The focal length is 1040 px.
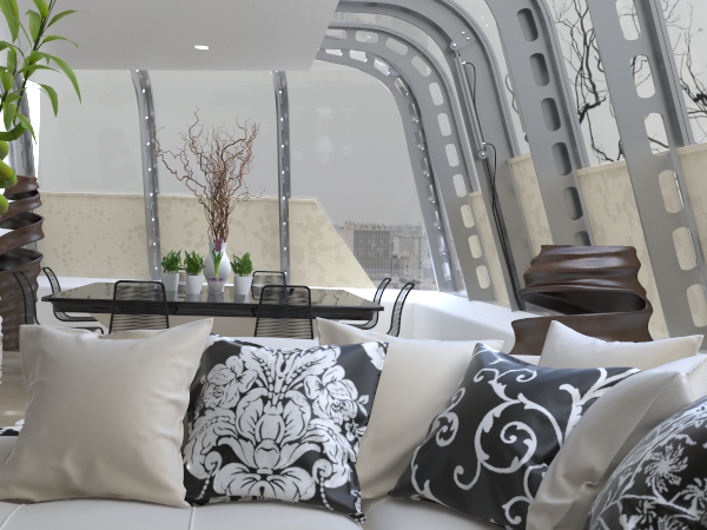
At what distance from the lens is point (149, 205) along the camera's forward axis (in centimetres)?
1187

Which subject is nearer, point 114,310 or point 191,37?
point 114,310

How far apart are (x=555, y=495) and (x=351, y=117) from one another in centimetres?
936

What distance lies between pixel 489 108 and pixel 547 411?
18.9ft

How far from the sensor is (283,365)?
116 inches

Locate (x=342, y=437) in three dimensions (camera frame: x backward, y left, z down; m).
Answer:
(-2.89, 0.03, 0.48)

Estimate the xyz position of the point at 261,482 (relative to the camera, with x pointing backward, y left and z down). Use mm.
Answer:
(-2784, 247, 579)

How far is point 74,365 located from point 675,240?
143 inches

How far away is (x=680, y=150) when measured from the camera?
5150 mm

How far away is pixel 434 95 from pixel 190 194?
10.6 ft

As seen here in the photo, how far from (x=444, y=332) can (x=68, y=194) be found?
198 inches

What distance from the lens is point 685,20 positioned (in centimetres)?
493

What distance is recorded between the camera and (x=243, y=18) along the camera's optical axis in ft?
25.9

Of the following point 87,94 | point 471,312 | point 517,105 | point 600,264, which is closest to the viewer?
point 600,264

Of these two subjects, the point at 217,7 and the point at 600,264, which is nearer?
the point at 600,264

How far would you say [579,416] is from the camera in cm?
268

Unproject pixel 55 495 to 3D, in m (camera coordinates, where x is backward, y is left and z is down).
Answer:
(-2.84, 0.81, 0.63)

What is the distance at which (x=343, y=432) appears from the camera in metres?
2.90

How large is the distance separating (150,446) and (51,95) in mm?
1587

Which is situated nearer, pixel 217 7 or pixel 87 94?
pixel 217 7

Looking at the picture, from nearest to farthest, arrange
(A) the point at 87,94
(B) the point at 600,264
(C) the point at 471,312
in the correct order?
(B) the point at 600,264 < (C) the point at 471,312 < (A) the point at 87,94

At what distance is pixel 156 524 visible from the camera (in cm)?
259

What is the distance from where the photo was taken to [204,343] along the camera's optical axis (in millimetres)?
3025
